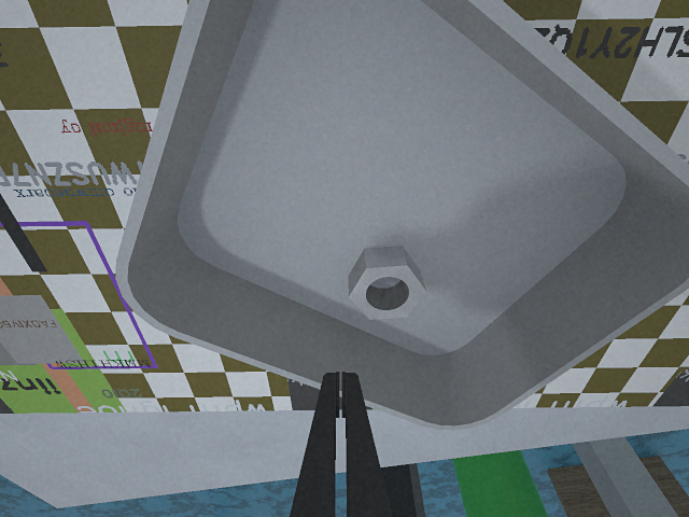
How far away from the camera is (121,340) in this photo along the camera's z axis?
0.213 metres

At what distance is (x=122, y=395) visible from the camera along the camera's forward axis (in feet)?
0.799

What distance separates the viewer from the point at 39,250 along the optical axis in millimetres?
176

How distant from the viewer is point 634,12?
0.399ft

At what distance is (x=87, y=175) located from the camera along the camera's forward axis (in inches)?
6.05

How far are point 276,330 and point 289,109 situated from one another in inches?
3.88

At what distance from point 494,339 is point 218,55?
0.184 meters

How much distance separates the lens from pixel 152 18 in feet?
0.400

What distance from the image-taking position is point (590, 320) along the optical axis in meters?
0.151

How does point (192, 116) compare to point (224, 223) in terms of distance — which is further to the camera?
point (224, 223)

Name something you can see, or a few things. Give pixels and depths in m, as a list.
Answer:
- nut (393, 295): 0.180 m
- tray (412, 166): 0.149 m

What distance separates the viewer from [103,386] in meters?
0.237

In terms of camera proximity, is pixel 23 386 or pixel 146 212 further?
pixel 23 386

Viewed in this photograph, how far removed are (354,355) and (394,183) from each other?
0.091 metres

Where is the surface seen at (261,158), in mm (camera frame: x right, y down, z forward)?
(-35, -42, 147)

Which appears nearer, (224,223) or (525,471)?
(224,223)

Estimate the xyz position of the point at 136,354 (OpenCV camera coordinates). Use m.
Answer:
(-0.131, 0.061, 0.220)

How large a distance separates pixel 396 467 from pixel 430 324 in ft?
4.001
